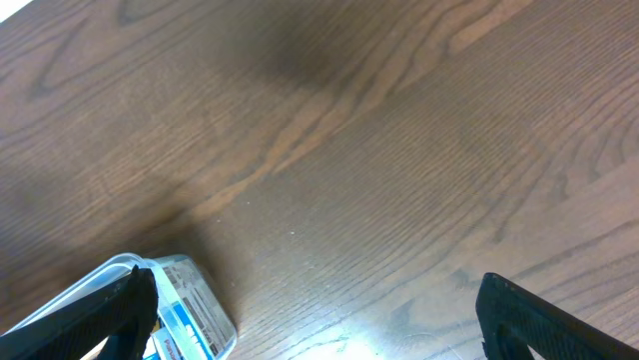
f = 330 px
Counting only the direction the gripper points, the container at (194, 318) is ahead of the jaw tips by 0.127 m.
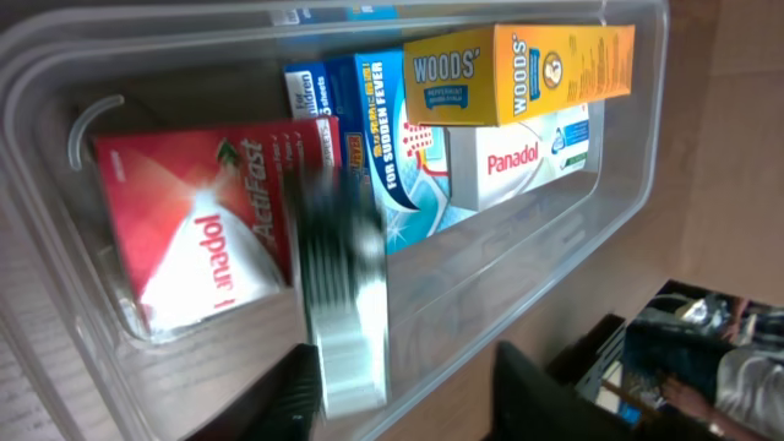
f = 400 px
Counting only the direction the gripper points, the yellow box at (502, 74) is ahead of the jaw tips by 0.103 m.
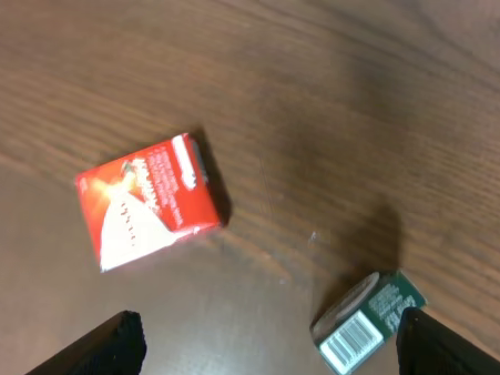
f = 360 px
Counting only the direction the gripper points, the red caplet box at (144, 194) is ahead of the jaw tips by 0.155 m.
